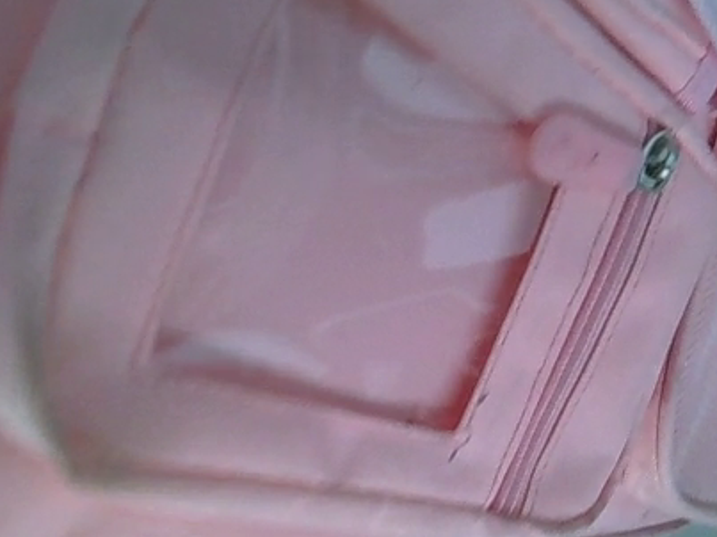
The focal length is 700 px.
The image puts the point at (161, 299) at a depth of 0.118 m.
In the comparison between the point at (604, 196) and the point at (136, 335), the closer to the camera is the point at (136, 335).
Comparing the point at (72, 452) and the point at (609, 288), the more distant object is the point at (609, 288).
The point at (531, 308) has a depth from the camera of 0.161 m.
The estimated depth of the point at (370, 345) from the camera is 0.143 m.
The direct distance between the point at (531, 308) and the point at (72, 452) works out to 0.101 m.
